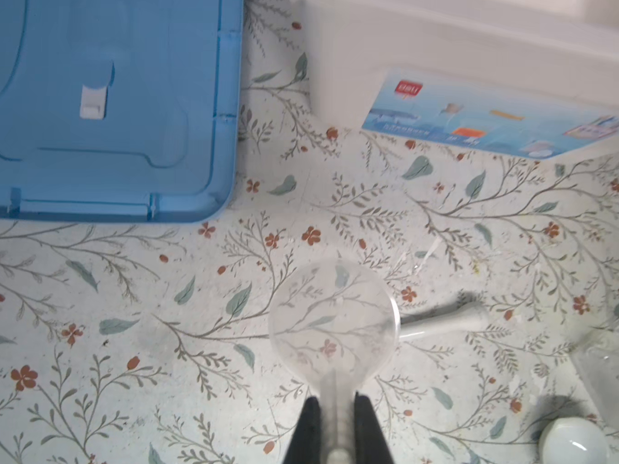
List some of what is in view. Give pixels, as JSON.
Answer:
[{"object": "clear funnel", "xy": [333, 326]}]

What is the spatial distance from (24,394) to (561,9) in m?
0.610

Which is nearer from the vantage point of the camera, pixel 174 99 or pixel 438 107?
pixel 438 107

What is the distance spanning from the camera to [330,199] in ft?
0.949

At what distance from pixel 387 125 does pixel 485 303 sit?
0.183 meters

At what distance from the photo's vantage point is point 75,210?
0.275 m

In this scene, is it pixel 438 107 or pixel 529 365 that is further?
pixel 529 365

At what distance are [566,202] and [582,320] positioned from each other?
0.113 m

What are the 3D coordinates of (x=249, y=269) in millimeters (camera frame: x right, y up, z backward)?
(-52, -32, -281)

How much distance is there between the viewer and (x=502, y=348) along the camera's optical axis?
0.918ft

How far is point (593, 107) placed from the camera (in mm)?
179

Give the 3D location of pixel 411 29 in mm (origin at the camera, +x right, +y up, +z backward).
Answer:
(47, 86, -138)

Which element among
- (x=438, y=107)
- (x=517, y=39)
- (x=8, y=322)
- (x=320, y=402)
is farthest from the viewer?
(x=8, y=322)

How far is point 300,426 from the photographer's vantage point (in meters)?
0.079

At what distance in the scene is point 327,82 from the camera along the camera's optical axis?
0.694 feet

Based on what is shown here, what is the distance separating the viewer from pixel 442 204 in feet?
0.958

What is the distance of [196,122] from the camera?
0.286 metres

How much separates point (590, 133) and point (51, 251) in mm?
438
